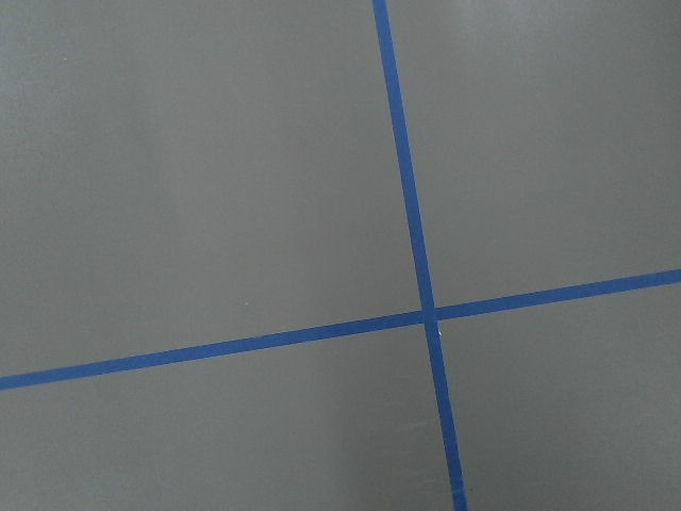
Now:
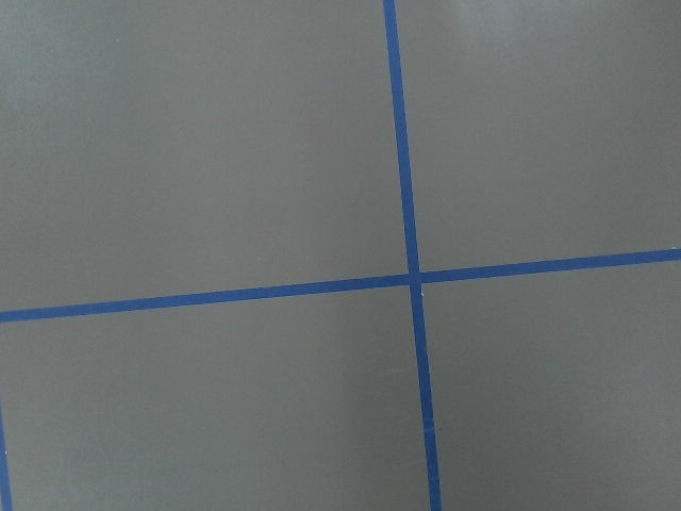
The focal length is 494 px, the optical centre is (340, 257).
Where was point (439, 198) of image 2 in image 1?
[452, 220]
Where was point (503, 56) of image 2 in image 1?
[514, 53]
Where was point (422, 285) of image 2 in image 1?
[439, 323]
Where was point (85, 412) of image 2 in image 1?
[53, 497]
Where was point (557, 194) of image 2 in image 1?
[586, 207]
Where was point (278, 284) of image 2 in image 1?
[270, 333]
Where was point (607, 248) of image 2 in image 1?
[648, 266]
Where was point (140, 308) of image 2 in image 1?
[111, 370]
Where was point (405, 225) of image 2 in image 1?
[415, 254]
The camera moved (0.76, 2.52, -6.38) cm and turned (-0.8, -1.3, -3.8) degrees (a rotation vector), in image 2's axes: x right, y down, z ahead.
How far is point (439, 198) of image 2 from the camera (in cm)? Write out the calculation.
Match in image 1: (452, 220)
Lens distortion: small
Without the rotation = (452, 220) rotated by (0.8, 1.3, 3.8) degrees = (466, 221)
Disparity in x = 466 - 439 = 27 px
Pixels from centre = 466 - 340 = 126 px
Depth = (focal length * move right - pixels from centre * move ahead) / disparity = (494 * 0.76 - 126 * (-6.38)) / 27 = (375.44 - (-803.88)) / 27 = 1179.32 / 27 = 43.7 cm
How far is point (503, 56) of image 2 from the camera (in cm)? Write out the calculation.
Match in image 1: (514, 53)
Lens distortion: small
Without the rotation = (514, 53) rotated by (0.8, 1.3, 3.8) degrees = (541, 56)
Disparity in x = 541 - 503 = 38 px
Pixels from centre = 541 - 340 = 201 px
Depth = (focal length * move right - pixels from centre * move ahead) / disparity = (494 * 0.76 - 201 * (-6.38)) / 38 = (375.44 - (-1282.38)) / 38 = 1657.82 / 38 = 43.6 cm
